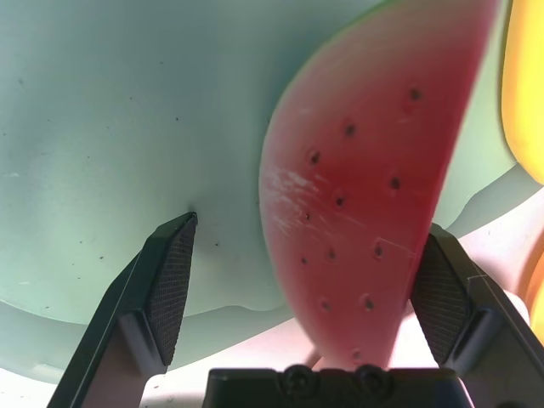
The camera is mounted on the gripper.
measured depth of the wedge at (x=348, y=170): 0.090 meters
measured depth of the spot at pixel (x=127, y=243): 0.130 meters
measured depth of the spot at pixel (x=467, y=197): 0.179 meters
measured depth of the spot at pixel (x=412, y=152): 0.081 meters
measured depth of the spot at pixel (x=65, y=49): 0.099 meters
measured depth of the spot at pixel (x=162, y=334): 0.088 meters
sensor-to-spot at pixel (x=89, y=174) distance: 0.115 meters
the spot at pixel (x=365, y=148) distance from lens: 0.086 meters
